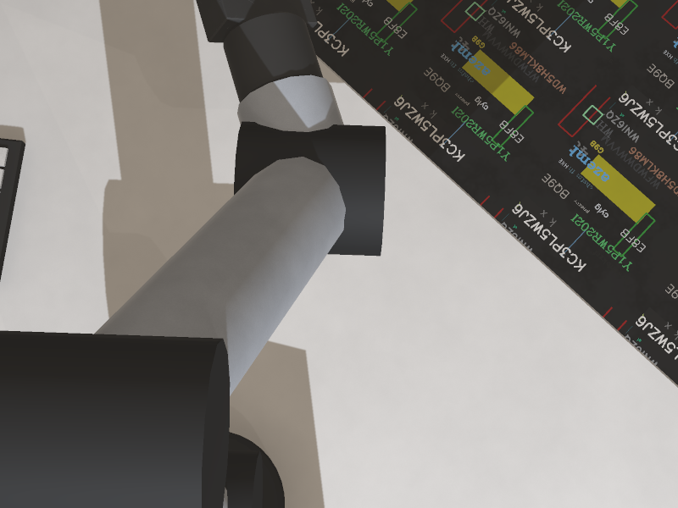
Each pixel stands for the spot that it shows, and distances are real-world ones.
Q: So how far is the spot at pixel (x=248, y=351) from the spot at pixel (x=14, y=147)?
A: Looks like 44.9 cm.
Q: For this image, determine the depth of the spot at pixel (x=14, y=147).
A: 84.4 cm.
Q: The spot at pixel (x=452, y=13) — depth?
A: Approximately 172.6 cm.
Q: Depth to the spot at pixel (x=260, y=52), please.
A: Somewhere near 67.4 cm.
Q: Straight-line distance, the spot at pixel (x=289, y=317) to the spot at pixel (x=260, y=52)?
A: Estimated: 24.8 cm.
